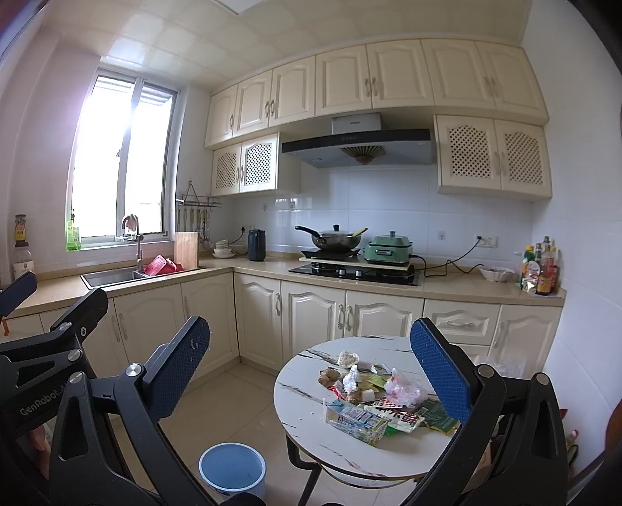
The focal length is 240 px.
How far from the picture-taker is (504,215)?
4.057ft

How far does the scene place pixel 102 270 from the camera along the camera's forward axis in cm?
114.0

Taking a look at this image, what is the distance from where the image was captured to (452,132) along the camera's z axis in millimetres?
1083

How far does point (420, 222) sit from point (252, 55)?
6.017 ft

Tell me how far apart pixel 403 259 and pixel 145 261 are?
1.657 meters

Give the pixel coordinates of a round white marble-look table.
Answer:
(303, 424)

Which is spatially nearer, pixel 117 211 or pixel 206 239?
pixel 117 211

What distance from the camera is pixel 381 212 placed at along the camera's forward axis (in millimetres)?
1658

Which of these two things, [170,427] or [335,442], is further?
[170,427]

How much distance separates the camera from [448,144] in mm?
1107

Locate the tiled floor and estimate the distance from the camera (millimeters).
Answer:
(249,405), 1263 millimeters

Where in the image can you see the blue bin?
(232, 469)

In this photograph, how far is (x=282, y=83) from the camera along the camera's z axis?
58.42 inches

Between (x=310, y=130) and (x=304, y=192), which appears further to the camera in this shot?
(x=304, y=192)

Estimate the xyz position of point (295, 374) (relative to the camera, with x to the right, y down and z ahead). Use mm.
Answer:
(-32, 324, 565)

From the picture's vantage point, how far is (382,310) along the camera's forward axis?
1.143 metres

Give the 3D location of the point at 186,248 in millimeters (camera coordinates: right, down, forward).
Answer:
(-823, -12, 1493)

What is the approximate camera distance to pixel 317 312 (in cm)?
132.4

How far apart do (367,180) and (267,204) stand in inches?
35.76

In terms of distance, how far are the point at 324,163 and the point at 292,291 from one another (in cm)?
94.6

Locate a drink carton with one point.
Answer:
[356, 422]
